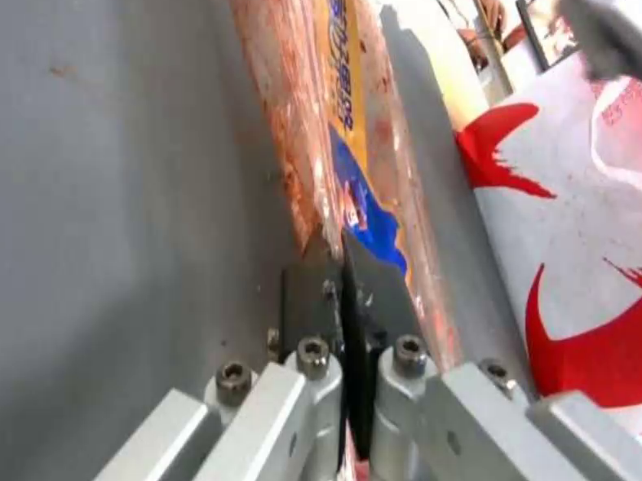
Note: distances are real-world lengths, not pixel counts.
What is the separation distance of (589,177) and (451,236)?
0.131m

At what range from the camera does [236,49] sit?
0.658 ft

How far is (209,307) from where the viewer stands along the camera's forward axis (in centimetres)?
13.4

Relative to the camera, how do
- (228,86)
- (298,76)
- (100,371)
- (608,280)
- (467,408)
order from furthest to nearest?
1. (608,280)
2. (228,86)
3. (298,76)
4. (100,371)
5. (467,408)

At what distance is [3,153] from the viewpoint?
101mm

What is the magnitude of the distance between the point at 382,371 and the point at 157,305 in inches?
2.77

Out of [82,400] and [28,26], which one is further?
[28,26]

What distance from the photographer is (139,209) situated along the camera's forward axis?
0.415 feet

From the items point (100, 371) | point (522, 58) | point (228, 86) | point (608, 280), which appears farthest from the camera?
point (522, 58)

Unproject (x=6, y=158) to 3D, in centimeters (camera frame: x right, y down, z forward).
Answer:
(-8.4, -1.7, 10.2)

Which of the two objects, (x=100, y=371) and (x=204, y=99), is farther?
(x=204, y=99)

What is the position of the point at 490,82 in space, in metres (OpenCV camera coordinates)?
(0.640, -0.446, 1.541)

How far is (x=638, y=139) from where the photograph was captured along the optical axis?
0.325 meters

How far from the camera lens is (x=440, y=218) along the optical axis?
325 mm

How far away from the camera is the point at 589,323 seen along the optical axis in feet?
1.106

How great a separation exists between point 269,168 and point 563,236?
11.89 inches

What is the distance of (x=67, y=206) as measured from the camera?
0.360ft

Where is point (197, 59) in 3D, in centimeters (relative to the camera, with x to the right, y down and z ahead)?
(-5.5, -6.1, 17.6)

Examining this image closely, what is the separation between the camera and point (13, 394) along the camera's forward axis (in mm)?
85

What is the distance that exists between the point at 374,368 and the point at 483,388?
2.7cm

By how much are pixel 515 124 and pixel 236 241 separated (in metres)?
0.375

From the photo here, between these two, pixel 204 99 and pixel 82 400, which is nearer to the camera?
pixel 82 400

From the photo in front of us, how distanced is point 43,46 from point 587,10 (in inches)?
7.14
